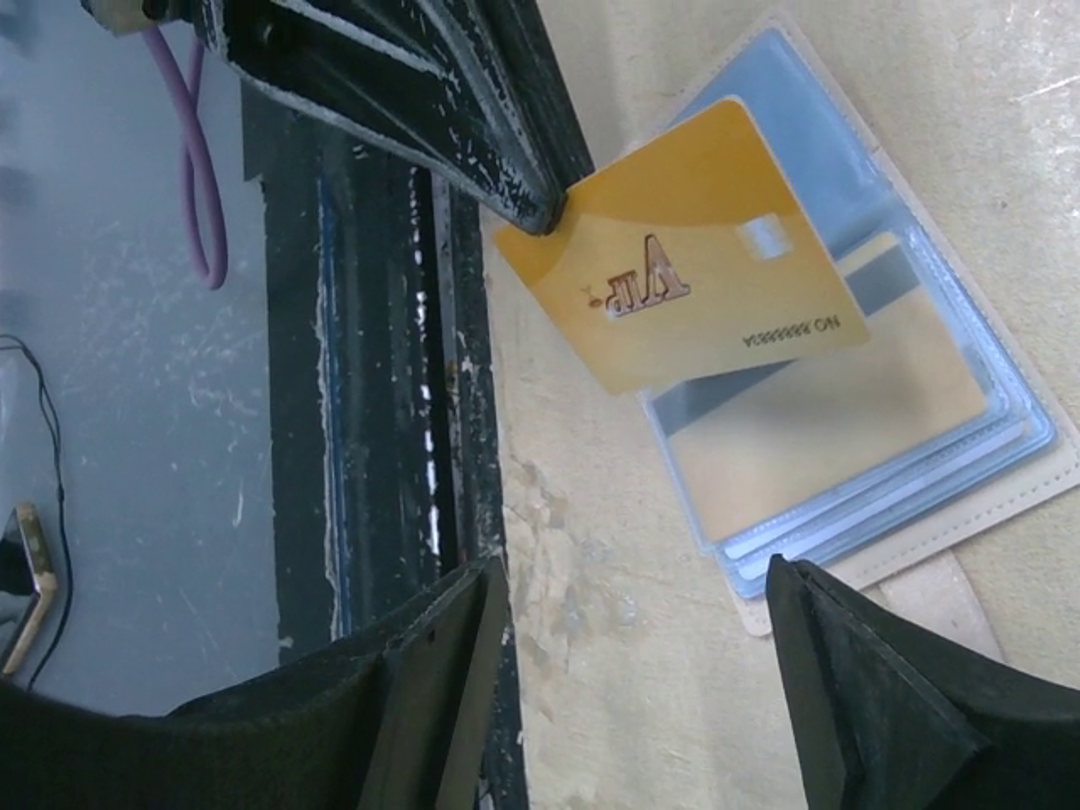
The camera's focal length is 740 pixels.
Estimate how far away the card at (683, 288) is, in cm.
16.3
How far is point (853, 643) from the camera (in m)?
0.09
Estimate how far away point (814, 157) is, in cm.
20.3
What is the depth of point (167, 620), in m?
0.41
